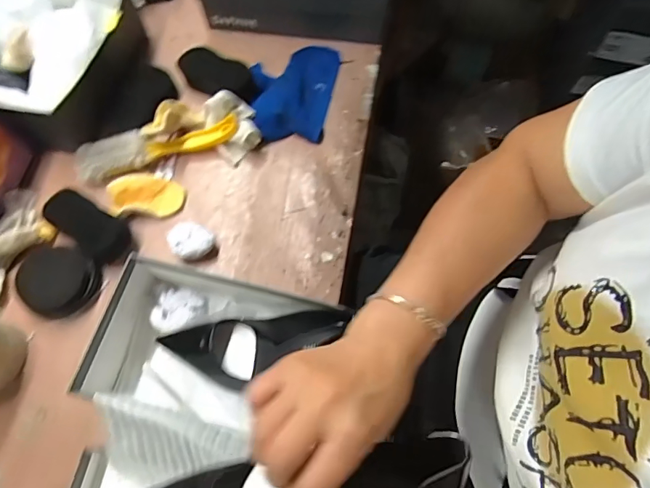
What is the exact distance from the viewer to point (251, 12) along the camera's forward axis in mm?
703

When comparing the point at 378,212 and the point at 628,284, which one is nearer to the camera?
the point at 628,284

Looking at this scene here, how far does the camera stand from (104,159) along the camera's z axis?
613 mm

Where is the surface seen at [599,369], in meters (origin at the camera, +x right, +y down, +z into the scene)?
(0.156, 0.071, 0.266)

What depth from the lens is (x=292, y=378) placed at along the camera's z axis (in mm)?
283

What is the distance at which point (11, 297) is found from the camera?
572mm

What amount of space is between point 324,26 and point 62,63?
383 millimetres

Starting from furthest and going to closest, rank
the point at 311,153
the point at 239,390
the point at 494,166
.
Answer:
the point at 311,153 → the point at 239,390 → the point at 494,166

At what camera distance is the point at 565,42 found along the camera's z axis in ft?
3.172

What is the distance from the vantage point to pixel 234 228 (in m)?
0.618

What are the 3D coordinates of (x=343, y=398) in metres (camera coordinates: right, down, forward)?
(0.010, 0.091, 0.270)

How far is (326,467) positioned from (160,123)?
49.9 centimetres

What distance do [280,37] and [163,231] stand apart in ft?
1.245

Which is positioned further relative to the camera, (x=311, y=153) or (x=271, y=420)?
(x=311, y=153)

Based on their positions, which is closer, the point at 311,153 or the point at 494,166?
the point at 494,166

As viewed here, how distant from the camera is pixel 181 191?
62.1 cm

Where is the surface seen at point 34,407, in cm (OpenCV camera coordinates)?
(-33.7, 18.9, 51.9)

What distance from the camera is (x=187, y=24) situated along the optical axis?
75.7cm

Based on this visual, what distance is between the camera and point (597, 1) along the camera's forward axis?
0.894 m

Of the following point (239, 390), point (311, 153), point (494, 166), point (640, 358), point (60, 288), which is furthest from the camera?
point (311, 153)

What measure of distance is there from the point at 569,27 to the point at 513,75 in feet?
0.502

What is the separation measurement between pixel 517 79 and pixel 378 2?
1.854 ft

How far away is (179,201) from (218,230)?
2.70 inches
